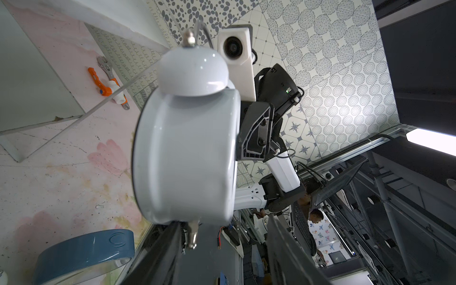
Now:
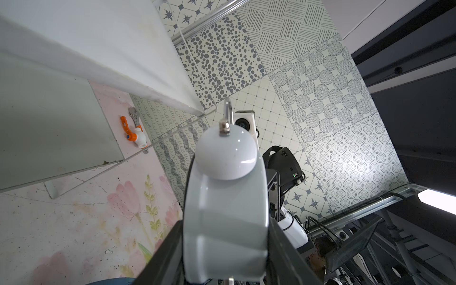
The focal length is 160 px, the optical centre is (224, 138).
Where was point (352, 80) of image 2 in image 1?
[359, 7]
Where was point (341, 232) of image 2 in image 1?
[327, 173]
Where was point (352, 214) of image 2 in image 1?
[339, 157]
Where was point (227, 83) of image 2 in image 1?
[211, 19]
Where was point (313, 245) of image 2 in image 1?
[302, 186]
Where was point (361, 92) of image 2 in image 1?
[368, 22]
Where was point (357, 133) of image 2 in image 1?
[356, 73]
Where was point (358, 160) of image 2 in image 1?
[353, 104]
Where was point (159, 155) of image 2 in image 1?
hidden
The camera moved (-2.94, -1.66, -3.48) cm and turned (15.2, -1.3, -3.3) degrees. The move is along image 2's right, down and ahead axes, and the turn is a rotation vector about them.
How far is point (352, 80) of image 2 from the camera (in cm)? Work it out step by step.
In image 1: (359, 7)
Lens distortion: small, but non-square pixels can throw off triangulation
Depth by eye ≈ 68.3 cm
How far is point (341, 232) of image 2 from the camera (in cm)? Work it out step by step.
In image 1: (327, 173)
Lens distortion: small, but non-square pixels can throw off triangulation
Depth by eye ≈ 67.5 cm
